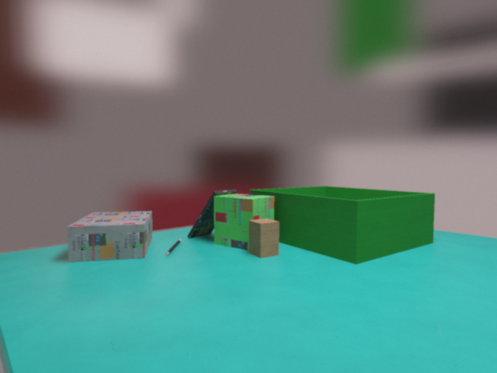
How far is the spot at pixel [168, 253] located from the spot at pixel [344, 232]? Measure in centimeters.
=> 31.2 centimeters
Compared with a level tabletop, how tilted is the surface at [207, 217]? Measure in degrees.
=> 53 degrees
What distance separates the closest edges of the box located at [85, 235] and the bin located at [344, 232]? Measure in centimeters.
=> 22.3 centimeters
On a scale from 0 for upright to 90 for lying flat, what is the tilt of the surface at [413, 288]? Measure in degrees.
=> 90 degrees
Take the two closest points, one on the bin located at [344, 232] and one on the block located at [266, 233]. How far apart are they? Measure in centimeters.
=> 6.3 centimeters
